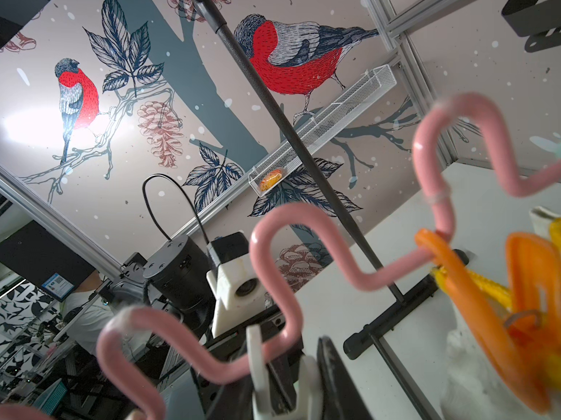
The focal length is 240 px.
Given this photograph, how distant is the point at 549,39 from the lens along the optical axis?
0.277 meters

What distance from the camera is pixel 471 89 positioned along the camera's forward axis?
59.5 cm

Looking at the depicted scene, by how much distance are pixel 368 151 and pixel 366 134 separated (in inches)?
2.09

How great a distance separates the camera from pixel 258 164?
699 mm

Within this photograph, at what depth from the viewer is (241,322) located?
22.6 cm

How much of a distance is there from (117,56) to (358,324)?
0.847 m

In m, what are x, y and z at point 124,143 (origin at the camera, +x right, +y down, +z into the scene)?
(-0.426, -0.171, 0.675)

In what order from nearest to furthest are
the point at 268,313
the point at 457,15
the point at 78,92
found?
the point at 268,313 < the point at 457,15 < the point at 78,92

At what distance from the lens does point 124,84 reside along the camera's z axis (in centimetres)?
63.5

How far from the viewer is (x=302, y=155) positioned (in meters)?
0.372

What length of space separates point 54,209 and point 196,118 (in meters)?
0.465

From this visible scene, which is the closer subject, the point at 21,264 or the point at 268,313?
the point at 268,313

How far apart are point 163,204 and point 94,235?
0.714 ft

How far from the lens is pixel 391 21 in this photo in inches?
24.84

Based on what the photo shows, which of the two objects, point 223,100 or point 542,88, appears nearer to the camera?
point 542,88

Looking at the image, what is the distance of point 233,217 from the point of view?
0.777 m

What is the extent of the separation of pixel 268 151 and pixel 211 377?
679 millimetres

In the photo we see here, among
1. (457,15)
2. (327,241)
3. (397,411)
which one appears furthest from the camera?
(457,15)

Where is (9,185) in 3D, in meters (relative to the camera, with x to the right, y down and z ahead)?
(-0.695, -0.059, 0.643)

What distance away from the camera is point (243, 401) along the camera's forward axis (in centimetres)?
7.0

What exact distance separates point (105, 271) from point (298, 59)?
79.6cm

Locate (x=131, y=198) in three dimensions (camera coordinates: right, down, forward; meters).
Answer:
(-0.434, -0.031, 0.721)

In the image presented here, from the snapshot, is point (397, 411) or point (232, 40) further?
point (397, 411)
